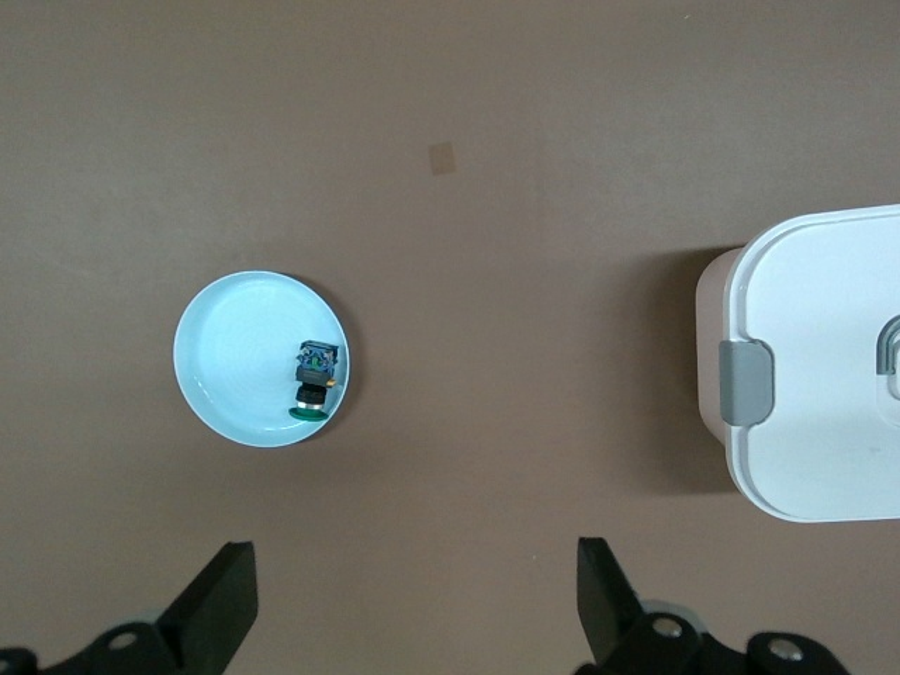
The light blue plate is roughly 7.2 inches across.
